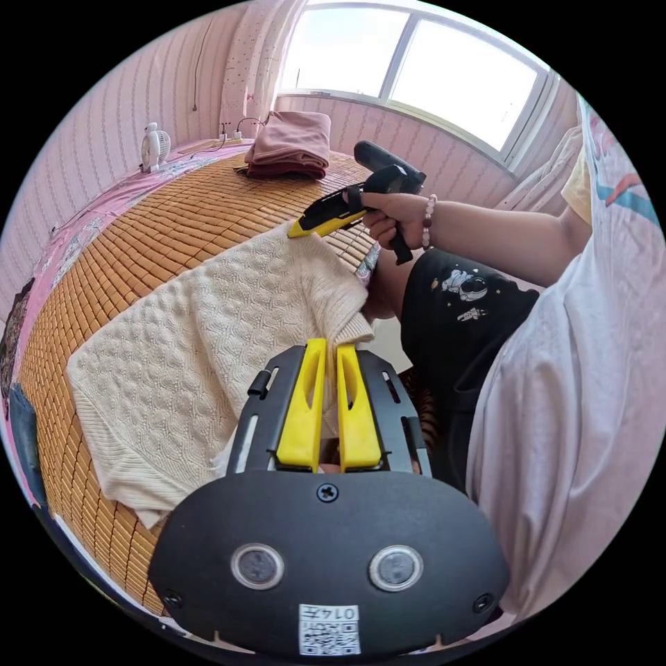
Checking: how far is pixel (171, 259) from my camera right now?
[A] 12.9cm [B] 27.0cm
B
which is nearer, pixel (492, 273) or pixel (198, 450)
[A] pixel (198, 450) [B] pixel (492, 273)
A
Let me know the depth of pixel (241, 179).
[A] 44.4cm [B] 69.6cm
A
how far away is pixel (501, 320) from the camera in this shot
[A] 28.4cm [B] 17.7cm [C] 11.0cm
B
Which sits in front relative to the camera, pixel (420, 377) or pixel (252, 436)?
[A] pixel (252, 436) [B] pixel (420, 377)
A
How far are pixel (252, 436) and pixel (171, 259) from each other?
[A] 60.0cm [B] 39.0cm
B
